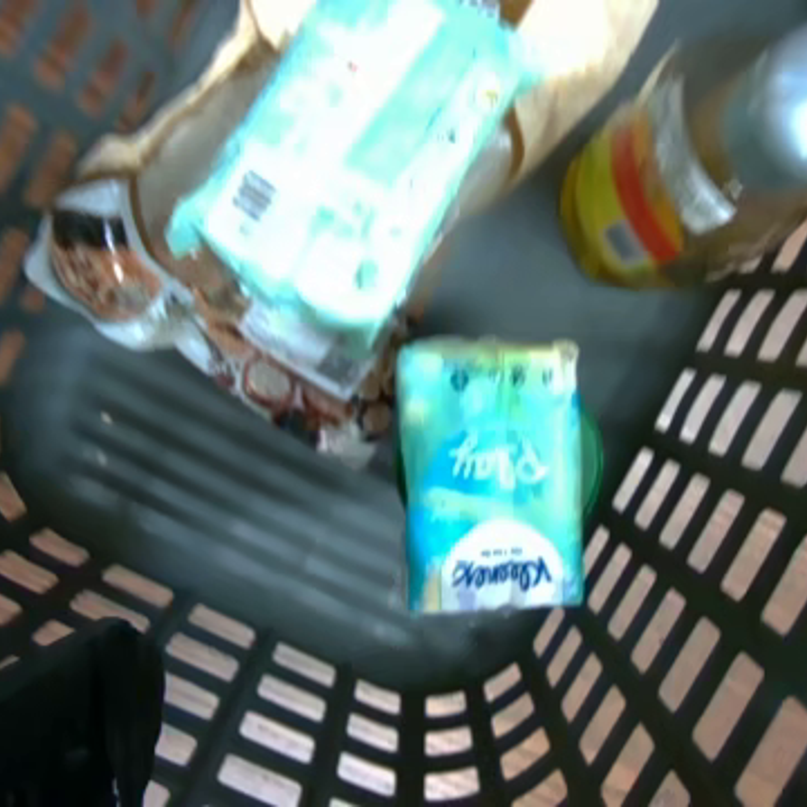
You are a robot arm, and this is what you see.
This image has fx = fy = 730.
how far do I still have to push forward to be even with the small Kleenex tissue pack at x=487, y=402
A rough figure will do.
4 inches.
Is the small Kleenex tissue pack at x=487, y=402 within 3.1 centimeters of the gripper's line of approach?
Yes.
